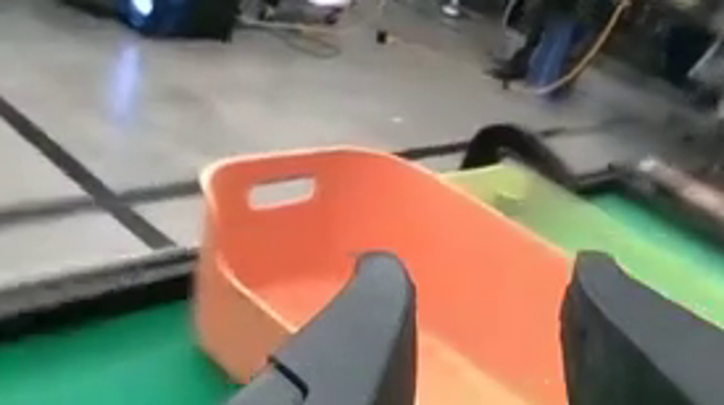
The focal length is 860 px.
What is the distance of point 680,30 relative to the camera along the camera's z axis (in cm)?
398.5

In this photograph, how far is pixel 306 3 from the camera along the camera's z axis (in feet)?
13.88

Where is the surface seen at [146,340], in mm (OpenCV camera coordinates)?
(-94, 60, 383)

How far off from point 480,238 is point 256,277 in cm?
11.6

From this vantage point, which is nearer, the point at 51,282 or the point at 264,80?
the point at 51,282

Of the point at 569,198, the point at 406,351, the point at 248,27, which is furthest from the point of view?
the point at 248,27

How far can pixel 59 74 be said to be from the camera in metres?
2.86

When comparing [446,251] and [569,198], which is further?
[569,198]

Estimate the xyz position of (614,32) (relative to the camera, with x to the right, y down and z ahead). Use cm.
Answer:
(125.3, -84.2, 412.5)

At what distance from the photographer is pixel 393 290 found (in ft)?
0.30

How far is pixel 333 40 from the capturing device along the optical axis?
421.8 centimetres

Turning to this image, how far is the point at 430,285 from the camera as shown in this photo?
0.46 m

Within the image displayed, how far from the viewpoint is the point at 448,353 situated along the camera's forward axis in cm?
44.2

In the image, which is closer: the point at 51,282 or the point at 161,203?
the point at 51,282

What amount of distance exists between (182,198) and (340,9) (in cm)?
232.1

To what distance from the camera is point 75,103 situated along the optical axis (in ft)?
8.79

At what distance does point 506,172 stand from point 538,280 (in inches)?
6.09

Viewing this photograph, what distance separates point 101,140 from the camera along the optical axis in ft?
8.23

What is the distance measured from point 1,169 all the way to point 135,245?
1.467 ft

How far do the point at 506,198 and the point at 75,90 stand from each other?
2.47 metres

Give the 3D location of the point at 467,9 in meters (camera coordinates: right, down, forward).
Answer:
(0.542, -0.995, 4.309)

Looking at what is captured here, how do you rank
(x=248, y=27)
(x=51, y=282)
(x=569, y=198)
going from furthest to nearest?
1. (x=248, y=27)
2. (x=569, y=198)
3. (x=51, y=282)

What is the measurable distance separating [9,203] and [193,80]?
1220 millimetres
